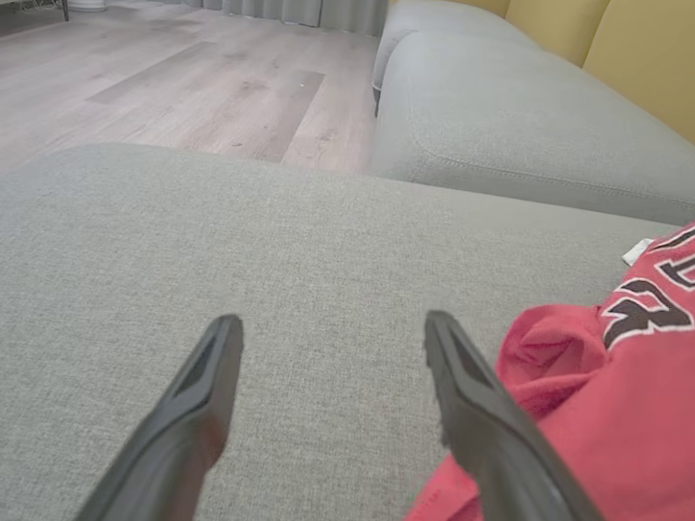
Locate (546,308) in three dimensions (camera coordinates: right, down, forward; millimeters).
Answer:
(105, 25, 249)

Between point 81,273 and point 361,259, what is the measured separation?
0.178m

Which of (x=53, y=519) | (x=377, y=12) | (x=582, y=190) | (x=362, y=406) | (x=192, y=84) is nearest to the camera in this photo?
(x=53, y=519)

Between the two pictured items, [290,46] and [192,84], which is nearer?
[192,84]

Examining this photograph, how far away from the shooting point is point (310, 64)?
8.188 feet

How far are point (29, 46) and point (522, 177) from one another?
2384 millimetres

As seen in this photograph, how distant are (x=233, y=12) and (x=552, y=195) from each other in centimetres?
361.1

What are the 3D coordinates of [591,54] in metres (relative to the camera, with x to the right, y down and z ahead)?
(0.764, -0.646, 1.509)

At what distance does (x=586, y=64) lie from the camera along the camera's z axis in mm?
1556

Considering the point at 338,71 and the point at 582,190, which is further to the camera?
the point at 338,71

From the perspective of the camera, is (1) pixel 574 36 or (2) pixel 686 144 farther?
(1) pixel 574 36

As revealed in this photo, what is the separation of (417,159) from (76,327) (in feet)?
1.790

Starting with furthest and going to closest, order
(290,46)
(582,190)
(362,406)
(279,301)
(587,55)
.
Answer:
(290,46)
(587,55)
(582,190)
(279,301)
(362,406)

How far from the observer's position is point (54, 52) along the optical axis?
6.814ft

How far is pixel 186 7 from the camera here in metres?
3.571

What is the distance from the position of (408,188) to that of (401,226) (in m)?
0.094

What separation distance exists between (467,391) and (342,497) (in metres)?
0.133

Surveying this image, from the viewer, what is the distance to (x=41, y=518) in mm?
165

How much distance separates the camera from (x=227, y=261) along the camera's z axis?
304 millimetres

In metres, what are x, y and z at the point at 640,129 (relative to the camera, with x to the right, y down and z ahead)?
(0.511, -0.229, 0.837)

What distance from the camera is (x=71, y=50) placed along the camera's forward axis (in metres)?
2.118

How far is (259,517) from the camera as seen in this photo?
17.7 centimetres

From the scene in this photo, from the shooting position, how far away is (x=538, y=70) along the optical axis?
1136mm
